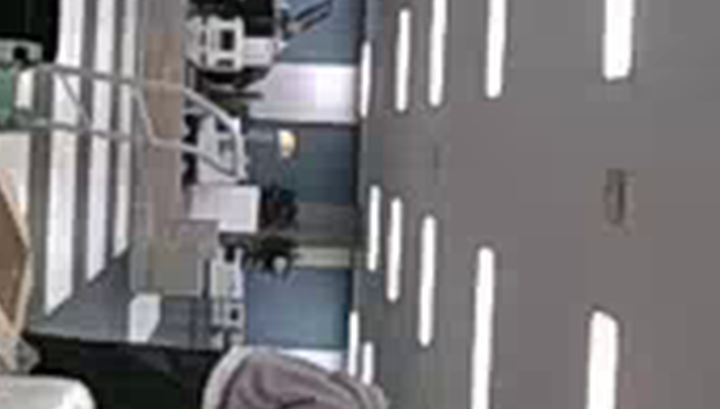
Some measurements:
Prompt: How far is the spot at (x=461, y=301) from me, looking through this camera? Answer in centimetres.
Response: 776.7 cm

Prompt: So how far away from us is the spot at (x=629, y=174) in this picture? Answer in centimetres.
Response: 444.5 cm

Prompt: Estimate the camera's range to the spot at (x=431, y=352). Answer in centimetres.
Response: 868.8 cm

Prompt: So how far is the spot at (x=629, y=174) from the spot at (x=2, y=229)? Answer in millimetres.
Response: 2890 mm

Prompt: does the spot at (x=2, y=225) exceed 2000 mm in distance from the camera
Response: Yep

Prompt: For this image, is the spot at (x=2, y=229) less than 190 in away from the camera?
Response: Yep

